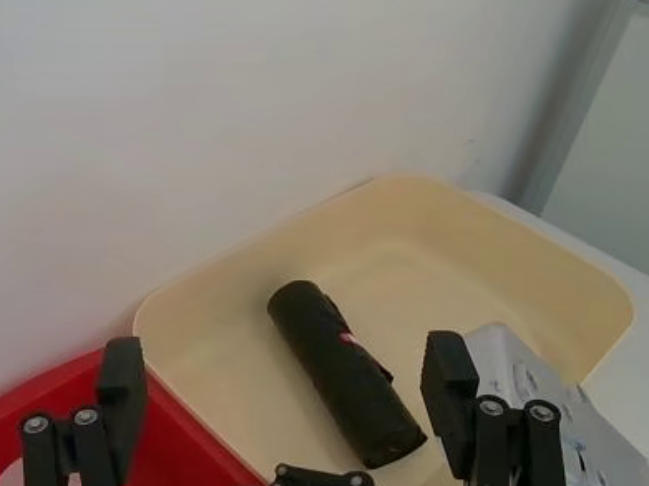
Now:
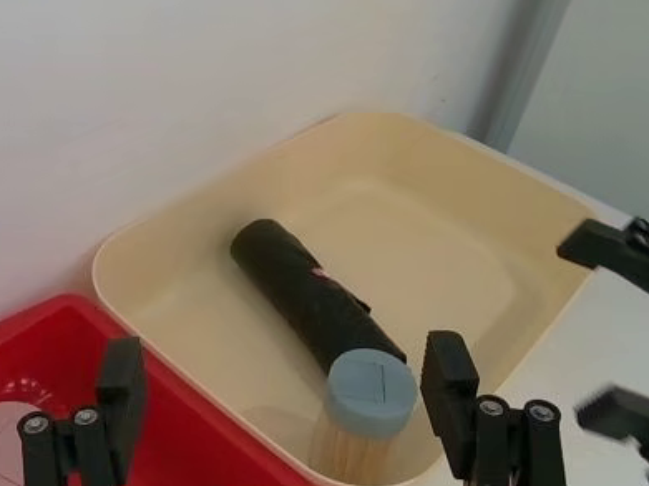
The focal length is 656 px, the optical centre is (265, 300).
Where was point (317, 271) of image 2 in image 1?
[346, 336]
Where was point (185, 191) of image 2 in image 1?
[223, 253]
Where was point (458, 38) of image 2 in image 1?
[494, 107]
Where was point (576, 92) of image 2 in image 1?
[613, 157]
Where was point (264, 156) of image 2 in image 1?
[300, 220]
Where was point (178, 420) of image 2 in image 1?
[205, 473]
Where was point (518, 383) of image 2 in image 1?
hidden
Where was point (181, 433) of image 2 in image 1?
out of view
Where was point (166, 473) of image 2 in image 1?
out of view
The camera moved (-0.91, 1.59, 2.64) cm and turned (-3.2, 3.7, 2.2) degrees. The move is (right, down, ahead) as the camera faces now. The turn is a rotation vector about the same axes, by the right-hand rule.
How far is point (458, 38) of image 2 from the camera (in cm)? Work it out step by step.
Match in image 1: (494, 107)
Lens distortion: small
With the camera's turn undone = (494, 107) rotated by (3.2, -3.7, -2.2) degrees = (443, 63)
Disparity in y = 63 - 38 = 25 px
Pixels from centre = 63 - 300 = -237 px
Depth = (focal length × move down - pixels from centre × move ahead) / disparity = (656 × 1.59 - (-237) × 2.64) / 25 = (1043.04 - (-625.68)) / 25 = 1668.72 / 25 = 66.7 cm
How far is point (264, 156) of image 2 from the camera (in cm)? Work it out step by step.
Match in image 1: (300, 220)
Lens distortion: small
With the camera's turn undone = (300, 220) rotated by (3.2, -3.7, -2.2) degrees = (254, 182)
Disparity in y = 182 - 156 = 26 px
Pixels from centre = 182 - 300 = -118 px
Depth = (focal length × move down - pixels from centre × move ahead) / disparity = (656 × 1.59 - (-118) × 2.64) / 26 = (1043.04 - (-311.52)) / 26 = 1354.56 / 26 = 52.1 cm
